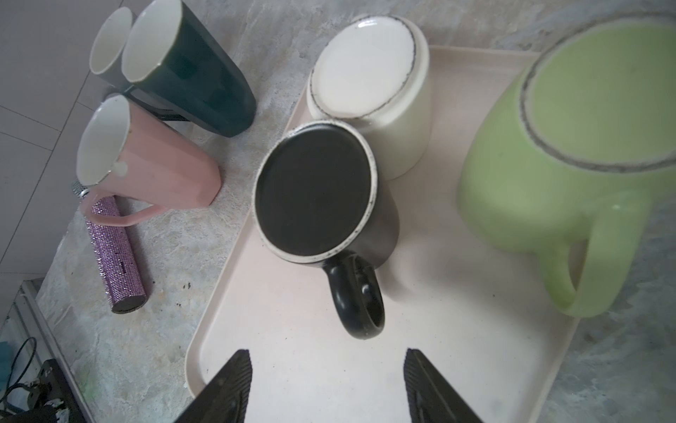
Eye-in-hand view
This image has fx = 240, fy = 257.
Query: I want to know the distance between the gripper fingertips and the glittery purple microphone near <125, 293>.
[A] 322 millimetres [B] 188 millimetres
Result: [A] 322 millimetres
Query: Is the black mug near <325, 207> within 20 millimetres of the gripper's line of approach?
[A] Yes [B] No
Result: [B] No
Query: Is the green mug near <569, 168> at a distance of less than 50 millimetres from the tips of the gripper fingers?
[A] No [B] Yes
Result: [A] No
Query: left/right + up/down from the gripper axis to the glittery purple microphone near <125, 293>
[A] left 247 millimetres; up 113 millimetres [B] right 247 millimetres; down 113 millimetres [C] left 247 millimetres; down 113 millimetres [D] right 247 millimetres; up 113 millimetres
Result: [C] left 247 millimetres; down 113 millimetres
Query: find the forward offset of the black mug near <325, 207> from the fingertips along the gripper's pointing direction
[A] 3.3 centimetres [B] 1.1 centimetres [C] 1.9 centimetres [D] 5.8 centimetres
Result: [D] 5.8 centimetres
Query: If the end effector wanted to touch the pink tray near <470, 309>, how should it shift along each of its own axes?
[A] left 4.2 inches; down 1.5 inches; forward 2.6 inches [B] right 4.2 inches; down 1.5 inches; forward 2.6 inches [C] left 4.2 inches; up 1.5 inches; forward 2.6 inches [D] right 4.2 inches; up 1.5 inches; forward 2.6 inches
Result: [B] right 4.2 inches; down 1.5 inches; forward 2.6 inches
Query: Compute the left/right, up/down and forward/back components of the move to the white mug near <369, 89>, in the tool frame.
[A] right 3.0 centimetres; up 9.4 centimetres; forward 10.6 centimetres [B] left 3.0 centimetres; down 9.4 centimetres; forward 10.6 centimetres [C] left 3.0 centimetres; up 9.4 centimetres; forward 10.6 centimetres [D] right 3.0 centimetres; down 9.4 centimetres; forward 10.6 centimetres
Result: [A] right 3.0 centimetres; up 9.4 centimetres; forward 10.6 centimetres
